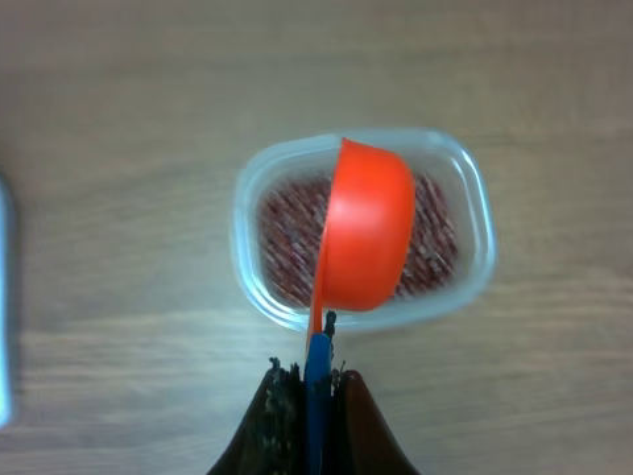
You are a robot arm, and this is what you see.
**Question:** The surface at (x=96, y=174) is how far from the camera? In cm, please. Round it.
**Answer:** 35 centimeters

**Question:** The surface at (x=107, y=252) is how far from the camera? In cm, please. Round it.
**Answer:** 33 centimeters

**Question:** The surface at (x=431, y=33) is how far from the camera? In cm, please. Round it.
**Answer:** 37 centimeters

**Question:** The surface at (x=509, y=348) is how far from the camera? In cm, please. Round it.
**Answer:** 32 centimeters

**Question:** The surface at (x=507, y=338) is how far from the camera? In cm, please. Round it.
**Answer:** 32 centimeters

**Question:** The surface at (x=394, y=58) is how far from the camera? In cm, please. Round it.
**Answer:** 37 centimeters

